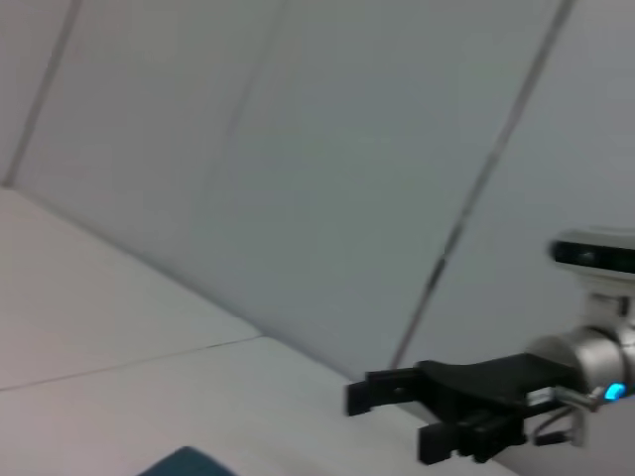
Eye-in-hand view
sensor-to-point (241, 71) distance - 37 inches
the pale panelled wall at (327, 149) camera range - 35 inches
shallower of point (163, 429) and point (549, 176) - point (163, 429)
point (288, 294) camera range - 36 inches
point (344, 370) camera depth - 34 inches
